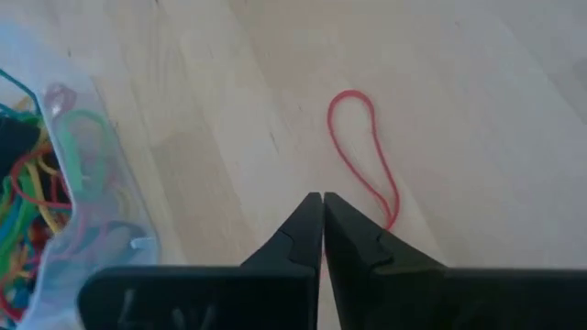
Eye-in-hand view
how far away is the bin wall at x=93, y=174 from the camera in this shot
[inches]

That's 7.1 inches.

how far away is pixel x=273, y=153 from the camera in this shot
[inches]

That's 7.3 inches.

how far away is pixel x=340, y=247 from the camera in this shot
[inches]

That's 3.3 inches.

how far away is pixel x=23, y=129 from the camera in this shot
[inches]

That's 7.4 inches.

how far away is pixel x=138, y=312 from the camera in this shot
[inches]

That's 1.4 inches.

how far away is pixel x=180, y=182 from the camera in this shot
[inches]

That's 7.8 inches.

